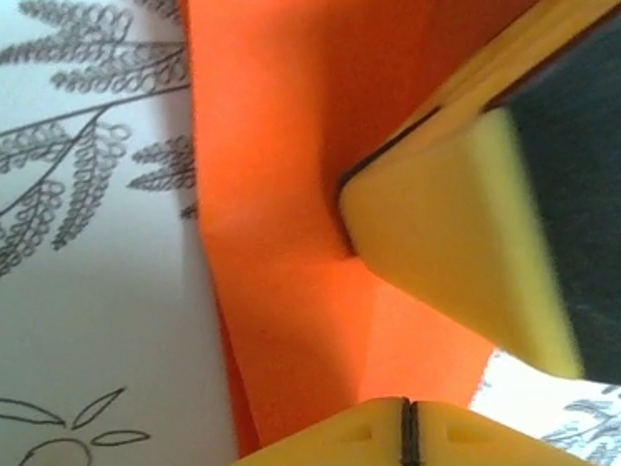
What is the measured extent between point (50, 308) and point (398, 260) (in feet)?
0.150

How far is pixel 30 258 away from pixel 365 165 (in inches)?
1.81

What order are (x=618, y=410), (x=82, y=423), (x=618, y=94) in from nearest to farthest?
(x=618, y=94), (x=82, y=423), (x=618, y=410)

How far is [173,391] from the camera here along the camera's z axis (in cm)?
9.4

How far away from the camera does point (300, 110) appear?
98mm

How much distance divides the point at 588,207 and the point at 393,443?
0.118 feet

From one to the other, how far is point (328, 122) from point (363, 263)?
24 millimetres

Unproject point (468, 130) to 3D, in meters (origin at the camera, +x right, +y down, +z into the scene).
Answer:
(0.017, -0.011, 0.068)

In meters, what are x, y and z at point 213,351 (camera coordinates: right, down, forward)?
(-0.013, 0.017, 0.096)

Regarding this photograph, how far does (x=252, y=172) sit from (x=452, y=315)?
35 mm

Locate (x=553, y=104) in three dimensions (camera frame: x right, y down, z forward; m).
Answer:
(0.025, -0.013, 0.064)

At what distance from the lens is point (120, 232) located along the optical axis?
0.089 meters

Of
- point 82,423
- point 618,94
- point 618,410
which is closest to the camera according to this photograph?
point 618,94

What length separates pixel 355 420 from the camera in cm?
8.5

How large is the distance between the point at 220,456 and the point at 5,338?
0.034m

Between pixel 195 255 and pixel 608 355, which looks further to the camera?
pixel 195 255

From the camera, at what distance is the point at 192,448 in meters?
0.095

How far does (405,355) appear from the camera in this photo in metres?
0.111

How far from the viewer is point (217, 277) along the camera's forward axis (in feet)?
0.310

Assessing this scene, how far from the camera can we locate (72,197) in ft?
0.282

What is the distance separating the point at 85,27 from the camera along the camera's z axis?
0.280 feet

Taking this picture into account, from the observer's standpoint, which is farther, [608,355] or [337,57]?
[337,57]

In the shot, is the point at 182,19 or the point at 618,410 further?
the point at 618,410
